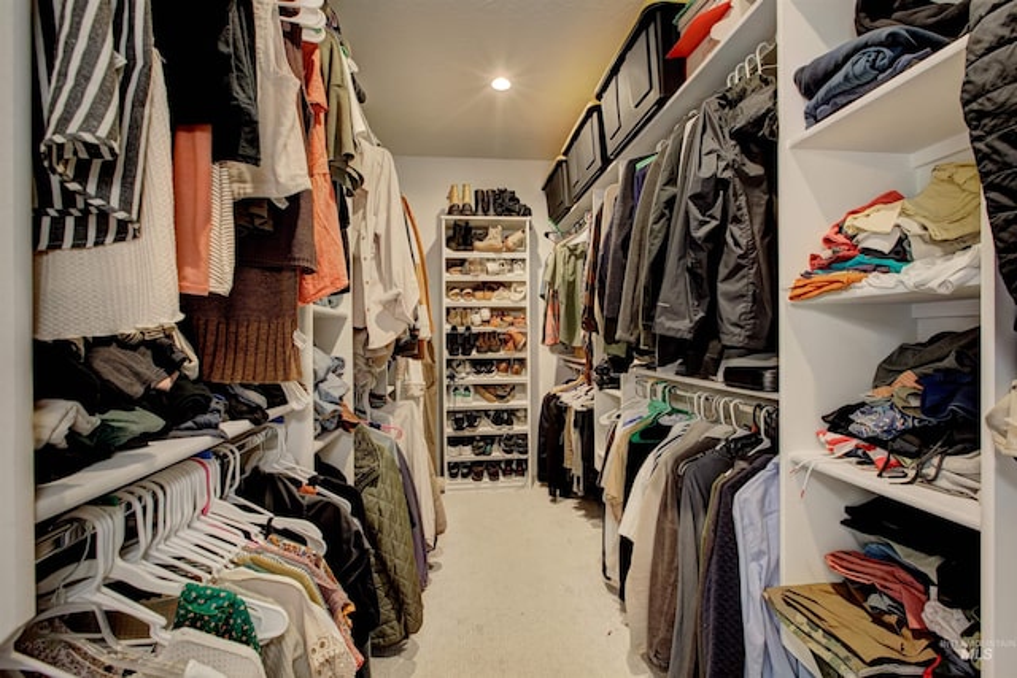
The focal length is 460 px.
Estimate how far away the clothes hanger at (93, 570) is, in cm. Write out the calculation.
Edge pixels: (36, 600), (173, 600)
Physical size across the line of sight ≈ 18.1 cm
Apparent size = 173 - 36 = 137 px
Depth = focal length · physical size / apparent size = 460 · 18.1 / 137 = 60.8 cm
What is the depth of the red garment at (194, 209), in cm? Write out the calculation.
Edge pixels: (192, 125), (192, 294)
Physical size across the line of sight ≈ 25.5 cm
Apparent size = 294 - 125 = 169 px
Depth = focal length · physical size / apparent size = 460 · 25.5 / 169 = 69.4 cm
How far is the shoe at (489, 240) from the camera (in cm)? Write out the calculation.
Edge pixels: (474, 242), (503, 242)
Physical size across the line of sight ≈ 21.8 cm
Apparent size = 503 - 474 = 29 px
Depth = focal length · physical size / apparent size = 460 · 21.8 / 29 = 345.8 cm
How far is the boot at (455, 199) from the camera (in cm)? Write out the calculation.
Edge pixels: (454, 183), (454, 215)
Physical size across the line of sight ≈ 24.1 cm
Apparent size = 215 - 183 = 32 px
Depth = focal length · physical size / apparent size = 460 · 24.1 / 32 = 346.4 cm
